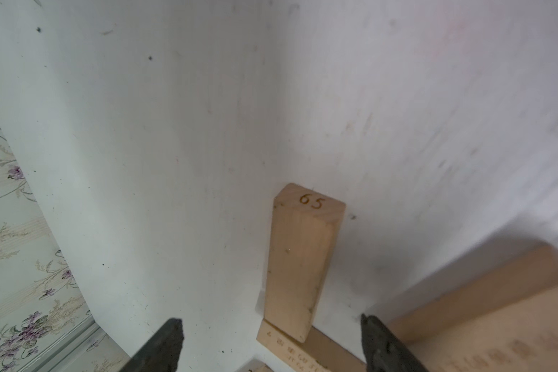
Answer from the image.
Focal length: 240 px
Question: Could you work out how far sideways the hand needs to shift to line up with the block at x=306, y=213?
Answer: right by 0.011 metres

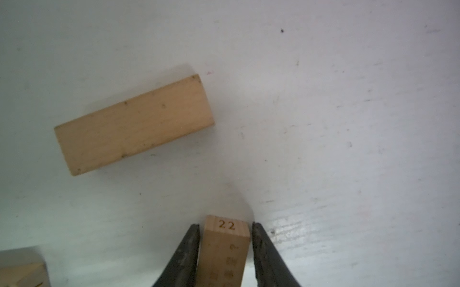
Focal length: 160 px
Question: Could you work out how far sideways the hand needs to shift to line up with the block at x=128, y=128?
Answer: left by 0.050 metres

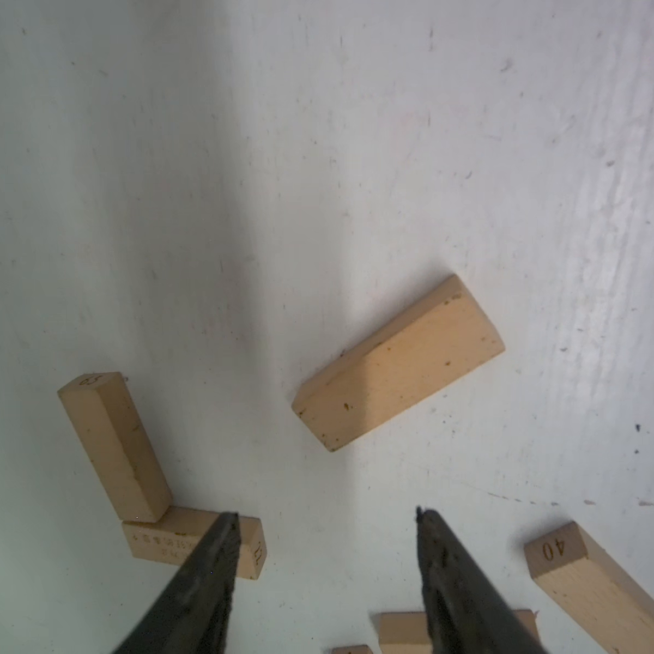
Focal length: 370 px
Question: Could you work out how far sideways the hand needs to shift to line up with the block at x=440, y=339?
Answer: right by 0.034 metres

